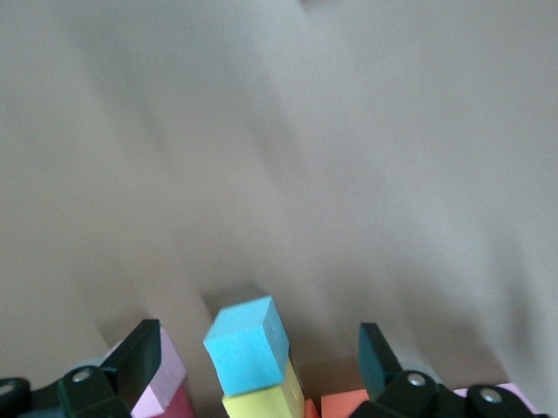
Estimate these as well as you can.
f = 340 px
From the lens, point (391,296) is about 34.3 centimeters away.
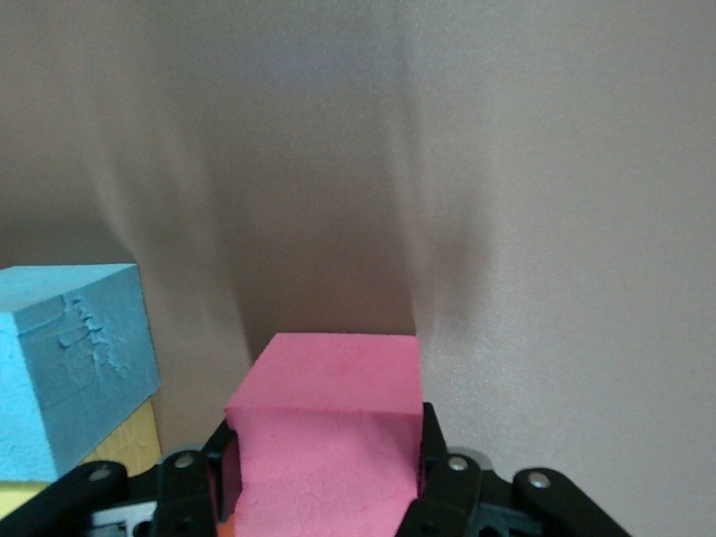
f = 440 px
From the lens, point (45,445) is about 13.7 centimeters away.
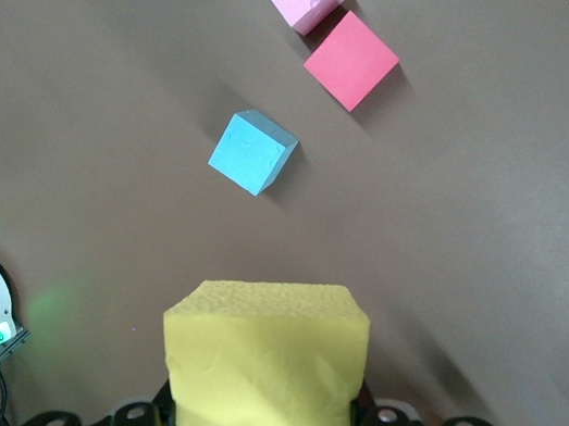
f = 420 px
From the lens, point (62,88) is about 51.3 centimeters away.
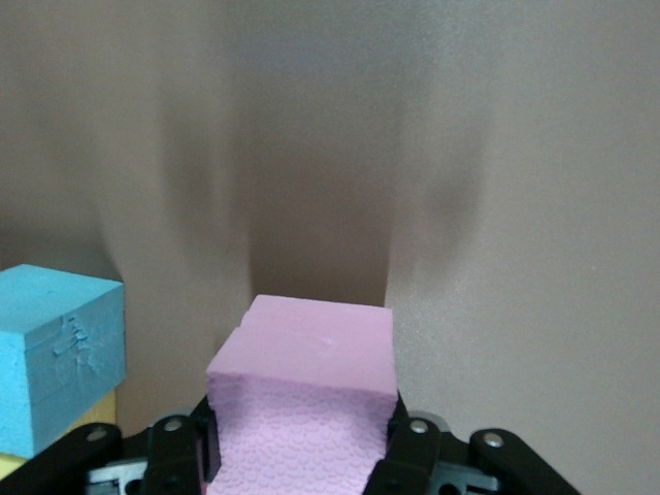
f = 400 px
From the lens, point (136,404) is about 22.9 centimeters away.
